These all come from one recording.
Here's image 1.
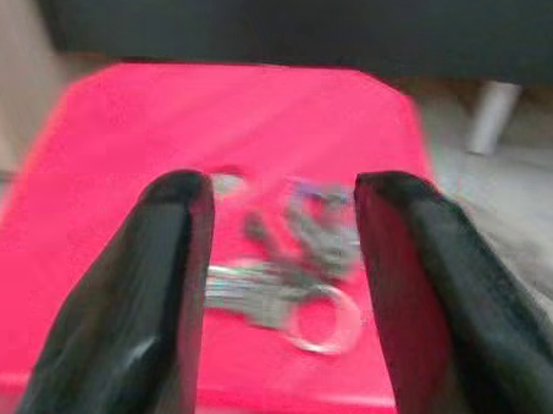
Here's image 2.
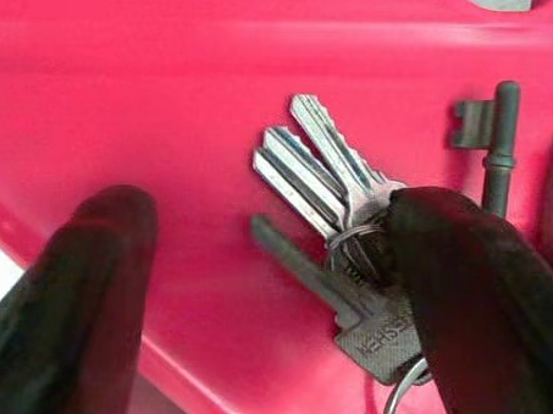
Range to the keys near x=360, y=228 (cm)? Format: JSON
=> {"result_cm": 10.9}
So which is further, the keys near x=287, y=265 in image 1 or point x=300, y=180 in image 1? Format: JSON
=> {"result": "point x=300, y=180 in image 1"}
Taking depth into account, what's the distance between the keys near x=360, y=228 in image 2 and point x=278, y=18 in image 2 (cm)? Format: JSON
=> {"result_cm": 5.5}
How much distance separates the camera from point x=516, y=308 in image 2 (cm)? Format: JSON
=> {"result_cm": 6.2}
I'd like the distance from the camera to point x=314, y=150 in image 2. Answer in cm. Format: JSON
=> {"result_cm": 10.7}
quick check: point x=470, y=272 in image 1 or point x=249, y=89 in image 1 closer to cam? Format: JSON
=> {"result": "point x=470, y=272 in image 1"}
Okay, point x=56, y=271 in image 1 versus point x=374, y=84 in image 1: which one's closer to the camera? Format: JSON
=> {"result": "point x=56, y=271 in image 1"}
